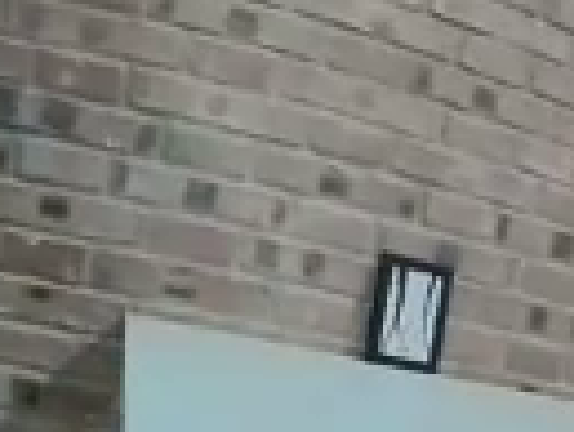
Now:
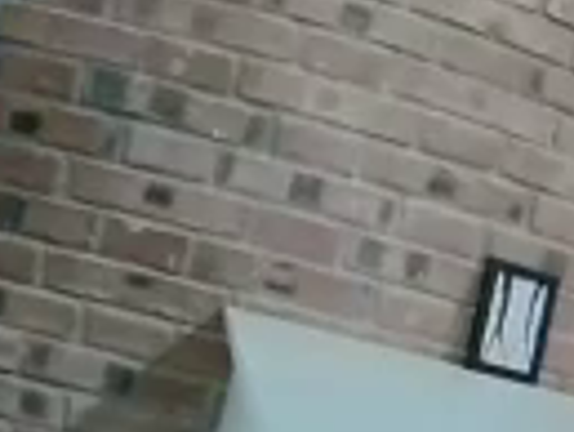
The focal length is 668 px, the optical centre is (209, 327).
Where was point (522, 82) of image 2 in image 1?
[409, 79]
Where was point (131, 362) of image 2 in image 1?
[35, 375]
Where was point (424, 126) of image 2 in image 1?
[314, 127]
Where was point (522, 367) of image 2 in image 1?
[421, 357]
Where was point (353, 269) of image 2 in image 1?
[250, 270]
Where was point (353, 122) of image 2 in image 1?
[244, 126]
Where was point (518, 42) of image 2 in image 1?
[404, 40]
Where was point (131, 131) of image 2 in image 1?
[23, 144]
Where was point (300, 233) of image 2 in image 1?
[196, 238]
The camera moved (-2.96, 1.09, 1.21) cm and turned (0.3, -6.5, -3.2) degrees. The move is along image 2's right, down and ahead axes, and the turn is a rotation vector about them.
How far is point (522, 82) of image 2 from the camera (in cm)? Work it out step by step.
Match in image 1: (409, 79)
Lens distortion: too large to triangulate
Depth by eye ≈ 82.5 cm
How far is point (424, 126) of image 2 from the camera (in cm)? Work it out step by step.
Match in image 1: (314, 127)
Lens distortion: too large to triangulate
Depth by eye ≈ 82.9 cm
